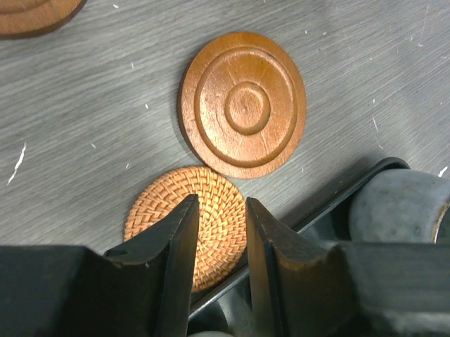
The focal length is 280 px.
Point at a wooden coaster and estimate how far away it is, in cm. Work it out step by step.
Pixel: (242, 100)
Opposite edges: (242, 32), (242, 177)
Size in the image = 177 - 32 = 145 px
True size ~ 10.7 cm
Distance = focal length * true size / size in the image = 280 * 10.7 / 145 = 20.7 cm
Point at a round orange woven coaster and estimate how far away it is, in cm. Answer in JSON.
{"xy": [222, 235], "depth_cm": 21.9}
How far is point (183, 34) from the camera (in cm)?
19.0
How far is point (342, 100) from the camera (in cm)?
26.4
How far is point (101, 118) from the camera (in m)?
0.17
